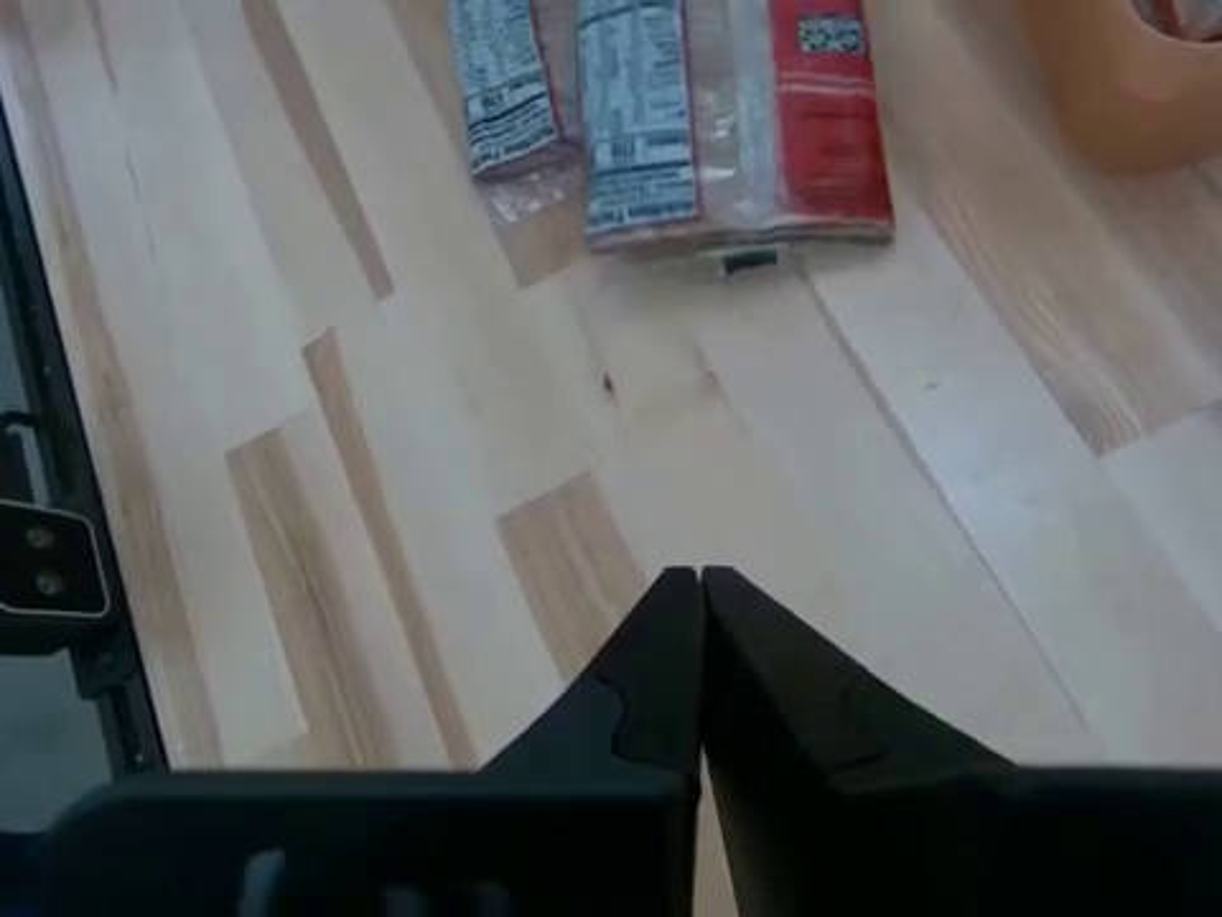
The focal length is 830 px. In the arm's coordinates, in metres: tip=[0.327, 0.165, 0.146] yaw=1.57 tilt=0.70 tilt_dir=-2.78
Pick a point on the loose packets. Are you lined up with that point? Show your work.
Loose packets: pixel (673, 115)
Where the gripper would land if lowered vertically: (798, 663)
Offset right in the image ≈ -0.028 m
Offset up in the image ≈ 0.177 m
Image right, in the arm's axes = (cos(yaw), sin(yaw)) = (cos(1.57), sin(1.57)) = (0.001, 1.000)
Image up, in the arm's axes = (-sin(yaw), cos(yaw)) = (-1.000, 0.001)
Move = offset right × image right + offset up × image up = -0.028 × (0.001, 1.000) + 0.177 × (-1.000, 0.001) = (-0.177, -0.028) m
Target = tip + move = (0.327, 0.165) + (-0.177, -0.028) = (0.150, 0.137) m
Distance to move = √((-0.177)² + (-0.028)²) = 0.179 m
Lined up (within 0.02 m)? 0.179 ≥ 0.02, so no
